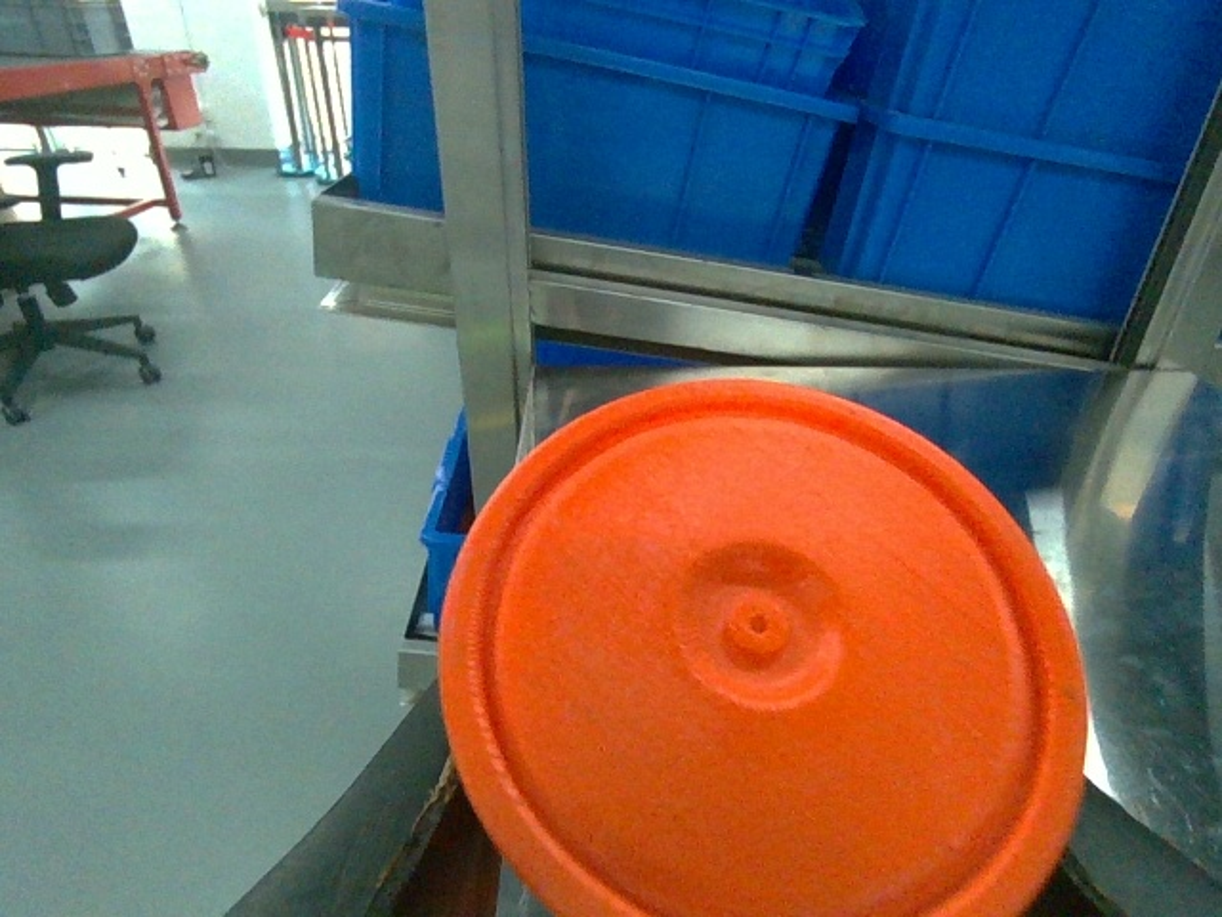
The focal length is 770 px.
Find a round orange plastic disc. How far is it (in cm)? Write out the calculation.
Location: (760, 669)
Edge pixels: (442, 648), (1075, 648)
Size in pixels = 1075 - 442 = 633 px
Physical size ≈ 5.4 cm
Distance = focal length · physical size / size in pixels = 770 · 5.4 / 633 = 6.6 cm
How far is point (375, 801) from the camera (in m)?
0.065
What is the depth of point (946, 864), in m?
0.061
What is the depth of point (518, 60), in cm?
56.3
